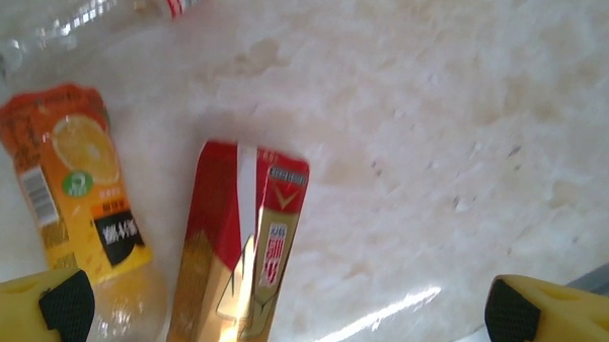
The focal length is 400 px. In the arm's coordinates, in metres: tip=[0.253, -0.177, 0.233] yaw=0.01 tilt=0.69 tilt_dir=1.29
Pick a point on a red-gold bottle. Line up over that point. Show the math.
Red-gold bottle: at (242, 254)
Spot straight below the gripper: (230, 251)
Gap right in the image ≈ 0.007 m
Gap up in the image ≈ -0.001 m
Image right, in the arm's axes = (cos(yaw), sin(yaw)) = (cos(0.01), sin(0.01)) = (1.000, 0.010)
Image up, in the arm's axes = (-sin(yaw), cos(yaw)) = (-0.010, 1.000)
Move = gap right * image right + gap up * image up = 0.007 * (1.000, 0.010) + (-0.001) * (-0.010, 1.000) = (0.007, -0.001) m
Goal = tip + move = (0.253, -0.177) + (0.007, -0.001) = (0.260, -0.178) m
Length of the move = sqrt(0.007^2 + (-0.001)^2) = 0.007 m
Lined up before moving (within 0.02 m)? 0.007 < 0.02, so yes
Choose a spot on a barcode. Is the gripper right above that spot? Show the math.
Barcode: at (37, 199)
Spot straight below the gripper: (230, 251)
Gap right in the image ≈ -0.113 m
Gap up in the image ≈ 0.029 m
Image right, in the arm's axes = (cos(yaw), sin(yaw)) = (cos(0.01), sin(0.01)) = (1.000, 0.010)
Image up, in the arm's axes = (-sin(yaw), cos(yaw)) = (-0.010, 1.000)
Move = gap right * image right + gap up * image up = -0.113 * (1.000, 0.010) + 0.029 * (-0.010, 1.000) = (-0.113, 0.028) m
Goal = tip + move = (0.253, -0.177) + (-0.113, 0.028) = (0.140, -0.149) m
Length of the move = sqrt((-0.113)^2 + 0.028^2) = 0.116 m
Lined up (within 0.02 m)? 0.116 >= 0.02, so no
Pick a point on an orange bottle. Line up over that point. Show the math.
Orange bottle: at (75, 193)
Spot straight below the gripper: (230, 251)
Gap right in the image ≈ -0.091 m
Gap up in the image ≈ 0.033 m
Image right, in the arm's axes = (cos(yaw), sin(yaw)) = (cos(0.01), sin(0.01)) = (1.000, 0.010)
Image up, in the arm's axes = (-sin(yaw), cos(yaw)) = (-0.010, 1.000)
Move = gap right * image right + gap up * image up = -0.091 * (1.000, 0.010) + 0.033 * (-0.010, 1.000) = (-0.091, 0.032) m
Goal = tip + move = (0.253, -0.177) + (-0.091, 0.032) = (0.162, -0.145) m
Length of the move = sqrt((-0.091)^2 + 0.032^2) = 0.096 m
Lined up before moving (within 0.02 m)? 0.096 >= 0.02, so no
